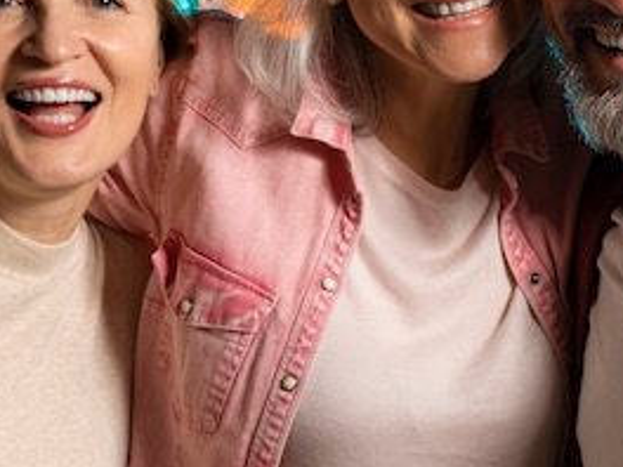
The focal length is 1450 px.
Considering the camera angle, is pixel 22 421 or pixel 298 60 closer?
pixel 22 421

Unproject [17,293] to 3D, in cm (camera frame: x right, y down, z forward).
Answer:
(-33, 7, 167)

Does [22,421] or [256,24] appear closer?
[22,421]

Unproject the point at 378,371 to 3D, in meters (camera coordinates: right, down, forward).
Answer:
(0.08, 0.17, 1.82)

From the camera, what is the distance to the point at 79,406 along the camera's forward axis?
67.6 inches

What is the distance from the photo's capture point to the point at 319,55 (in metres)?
1.98

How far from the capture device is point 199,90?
76.3 inches

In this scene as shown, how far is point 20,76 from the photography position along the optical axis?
1.61 meters

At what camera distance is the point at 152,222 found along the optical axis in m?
1.94

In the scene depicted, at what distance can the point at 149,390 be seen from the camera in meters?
1.83

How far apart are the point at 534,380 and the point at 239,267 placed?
406 mm

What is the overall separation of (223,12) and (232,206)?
296 millimetres

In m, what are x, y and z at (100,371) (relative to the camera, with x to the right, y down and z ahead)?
(-0.25, 0.16, 1.76)

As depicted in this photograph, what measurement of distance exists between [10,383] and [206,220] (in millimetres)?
354

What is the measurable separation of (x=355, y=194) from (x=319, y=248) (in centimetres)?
9

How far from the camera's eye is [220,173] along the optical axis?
1898mm

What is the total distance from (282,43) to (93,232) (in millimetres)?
367

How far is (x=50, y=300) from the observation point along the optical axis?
1704 millimetres

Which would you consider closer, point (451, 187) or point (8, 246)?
point (8, 246)

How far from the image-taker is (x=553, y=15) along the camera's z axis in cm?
176

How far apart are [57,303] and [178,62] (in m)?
0.39
